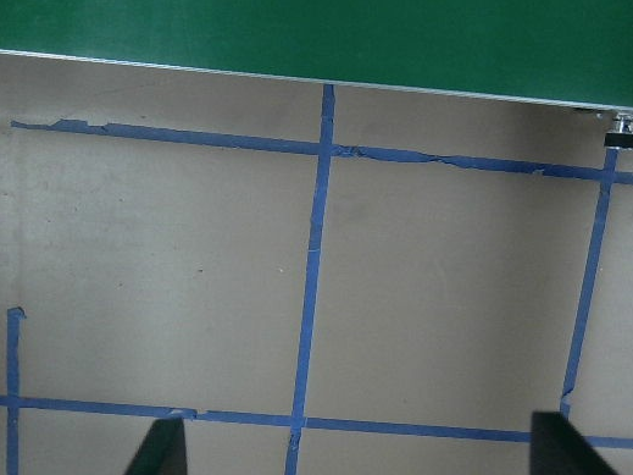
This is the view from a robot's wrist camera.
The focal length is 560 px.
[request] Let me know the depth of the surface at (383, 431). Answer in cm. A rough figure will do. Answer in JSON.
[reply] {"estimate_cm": 51}
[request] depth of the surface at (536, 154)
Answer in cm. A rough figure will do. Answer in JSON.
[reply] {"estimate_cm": 47}
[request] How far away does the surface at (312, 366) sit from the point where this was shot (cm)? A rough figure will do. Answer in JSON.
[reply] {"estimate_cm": 50}
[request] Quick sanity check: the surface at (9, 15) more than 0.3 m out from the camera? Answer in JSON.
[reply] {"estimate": true}
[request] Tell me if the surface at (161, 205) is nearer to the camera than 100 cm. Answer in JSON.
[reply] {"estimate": true}
